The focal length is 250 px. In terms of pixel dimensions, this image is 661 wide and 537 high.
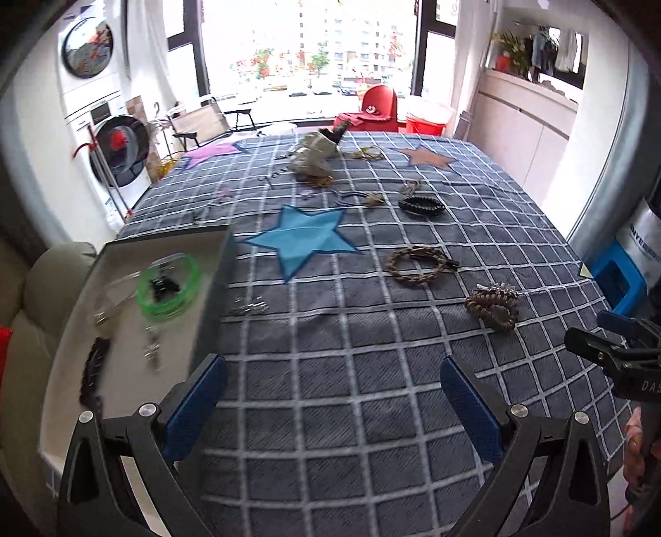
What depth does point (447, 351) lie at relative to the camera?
195 millimetres

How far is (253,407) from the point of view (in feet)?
0.546

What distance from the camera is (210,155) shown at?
48.1cm

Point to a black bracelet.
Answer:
[422, 205]

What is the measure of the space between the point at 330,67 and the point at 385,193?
1938 mm

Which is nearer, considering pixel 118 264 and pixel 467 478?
pixel 467 478

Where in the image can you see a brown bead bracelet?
[494, 308]

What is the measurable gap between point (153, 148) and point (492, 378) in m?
2.165

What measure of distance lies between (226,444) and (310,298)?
0.144 metres

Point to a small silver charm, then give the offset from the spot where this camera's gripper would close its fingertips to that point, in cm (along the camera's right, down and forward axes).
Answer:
[152,349], offset (-16.7, 2.7, 5.7)

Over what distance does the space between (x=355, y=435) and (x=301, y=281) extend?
0.146m

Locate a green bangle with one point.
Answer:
(170, 285)

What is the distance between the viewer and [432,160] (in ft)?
1.433

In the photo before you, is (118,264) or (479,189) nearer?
(118,264)

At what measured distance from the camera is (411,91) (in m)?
1.622

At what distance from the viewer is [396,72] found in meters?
1.519

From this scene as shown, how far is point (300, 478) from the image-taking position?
134 mm

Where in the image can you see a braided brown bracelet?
(417, 264)

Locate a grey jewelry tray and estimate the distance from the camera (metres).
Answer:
[124,372], 0.169 metres

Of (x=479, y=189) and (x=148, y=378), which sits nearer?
(x=148, y=378)

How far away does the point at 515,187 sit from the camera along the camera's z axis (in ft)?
1.317

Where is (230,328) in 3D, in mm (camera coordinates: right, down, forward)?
(-90, 40, 209)

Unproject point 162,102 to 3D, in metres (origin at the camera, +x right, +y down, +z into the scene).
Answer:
(-1.286, -1.358, 1.224)
